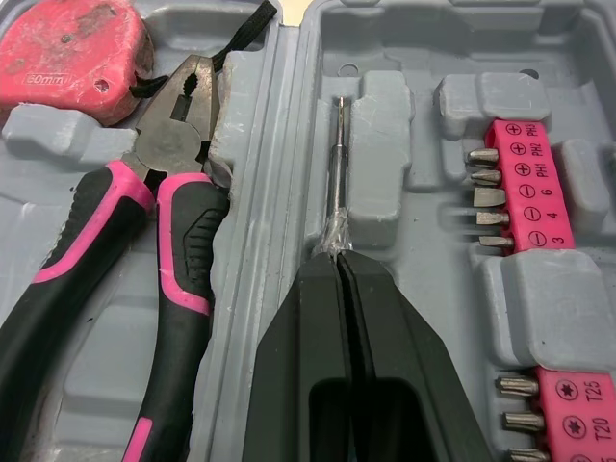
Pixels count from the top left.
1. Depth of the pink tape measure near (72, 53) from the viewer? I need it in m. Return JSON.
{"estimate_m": 0.142}
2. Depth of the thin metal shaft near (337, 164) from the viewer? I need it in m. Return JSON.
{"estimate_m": 0.123}
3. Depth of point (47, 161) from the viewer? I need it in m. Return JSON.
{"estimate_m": 0.132}
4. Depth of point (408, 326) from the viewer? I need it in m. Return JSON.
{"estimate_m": 0.069}
